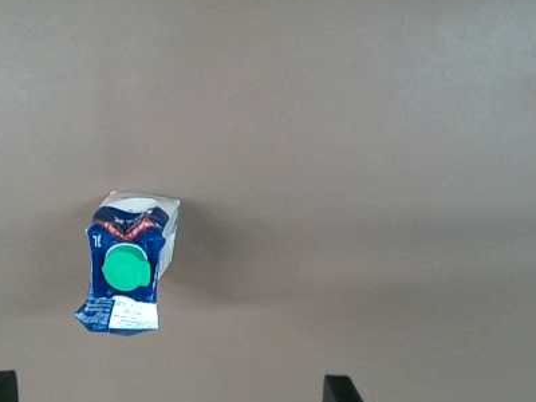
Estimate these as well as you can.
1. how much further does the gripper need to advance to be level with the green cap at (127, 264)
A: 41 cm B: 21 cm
B: 21 cm
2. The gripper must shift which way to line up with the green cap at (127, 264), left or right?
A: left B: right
A: left
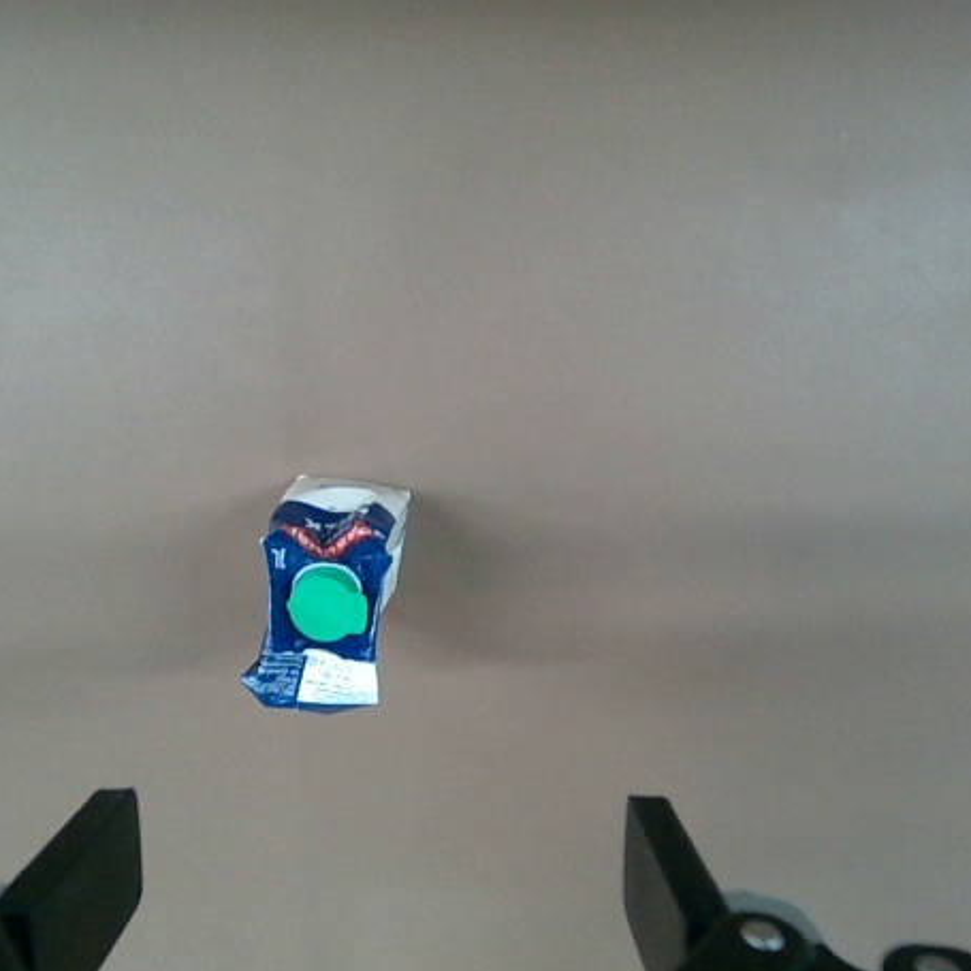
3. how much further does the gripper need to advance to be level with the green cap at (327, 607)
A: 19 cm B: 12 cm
A: 19 cm
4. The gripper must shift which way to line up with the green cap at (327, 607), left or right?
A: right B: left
B: left
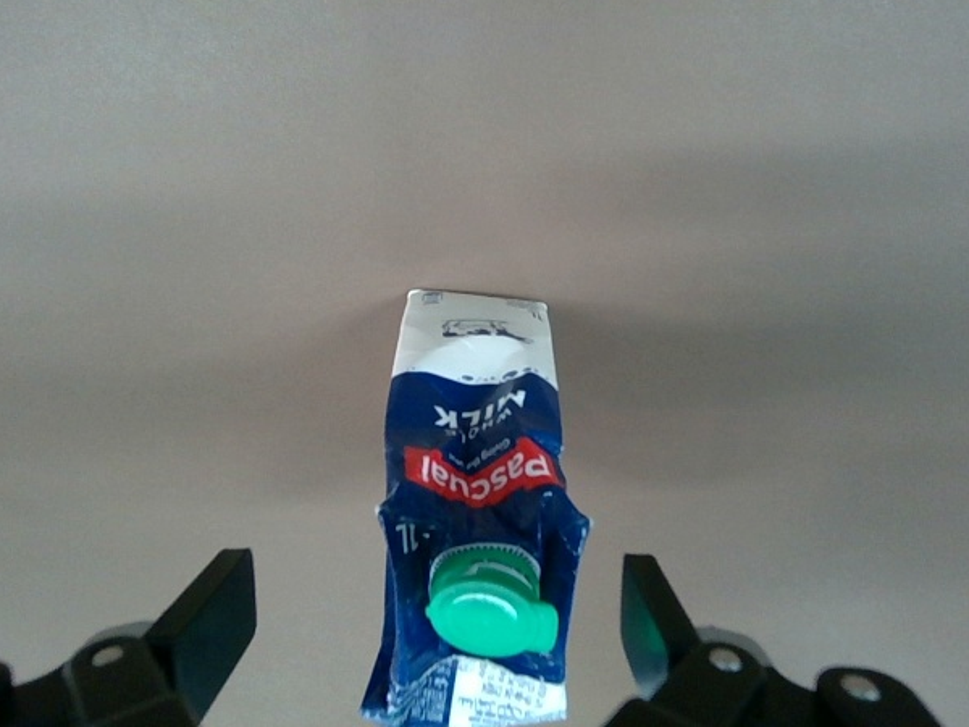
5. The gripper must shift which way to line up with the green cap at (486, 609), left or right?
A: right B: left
A: right
